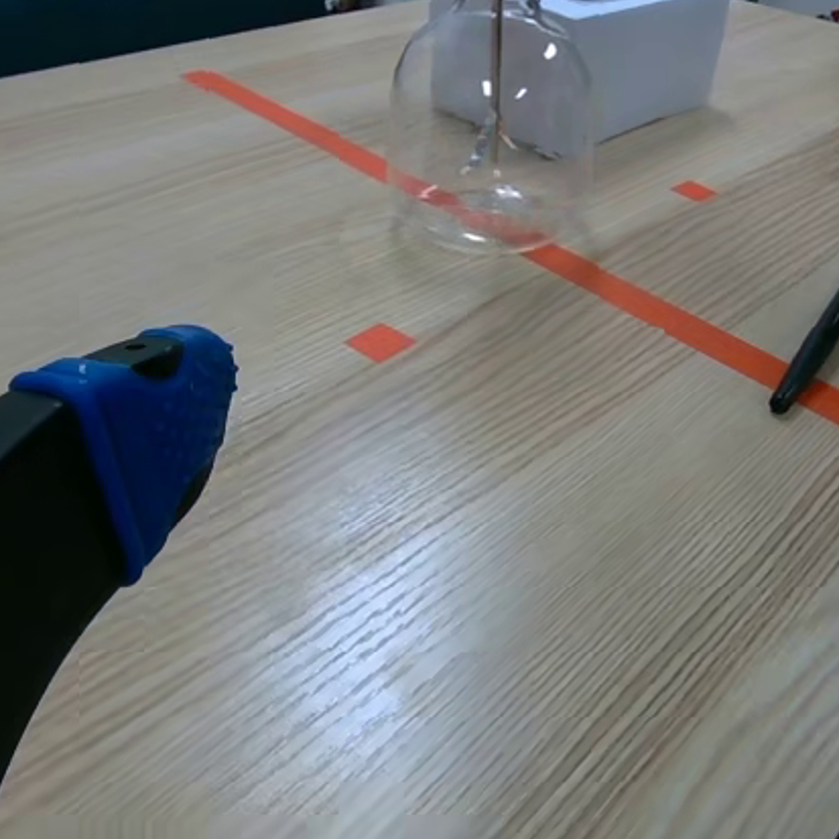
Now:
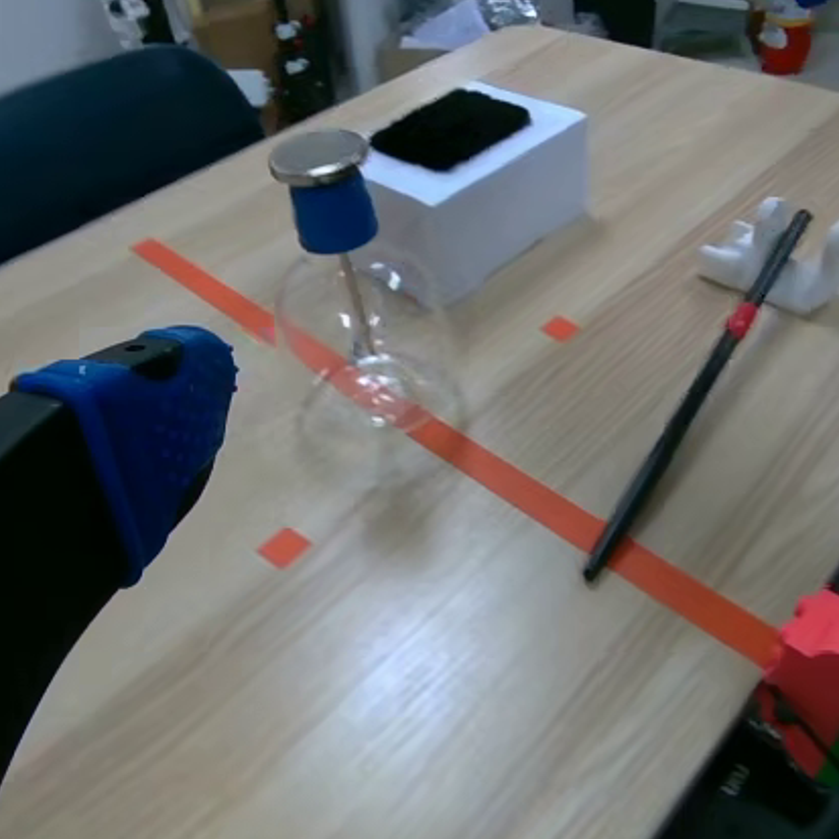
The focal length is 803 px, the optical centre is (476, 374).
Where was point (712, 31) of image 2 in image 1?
hidden
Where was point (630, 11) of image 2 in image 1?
hidden
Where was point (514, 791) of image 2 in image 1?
[723, 623]
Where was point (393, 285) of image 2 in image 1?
[547, 57]
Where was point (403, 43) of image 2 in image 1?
hidden
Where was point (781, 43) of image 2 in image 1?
hidden
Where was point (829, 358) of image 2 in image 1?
out of view
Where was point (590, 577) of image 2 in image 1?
[778, 410]
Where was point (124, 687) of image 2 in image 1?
hidden
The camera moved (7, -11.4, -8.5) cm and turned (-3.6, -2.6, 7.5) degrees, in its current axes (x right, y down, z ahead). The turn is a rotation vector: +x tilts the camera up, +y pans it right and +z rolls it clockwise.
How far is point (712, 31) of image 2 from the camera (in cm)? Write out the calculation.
Same point in image 1: hidden, so can't triangulate
Depth by eye ≈ 274.1 cm
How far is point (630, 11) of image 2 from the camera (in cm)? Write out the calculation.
Same point in image 1: hidden, so can't triangulate
Depth by eye ≈ 239.3 cm
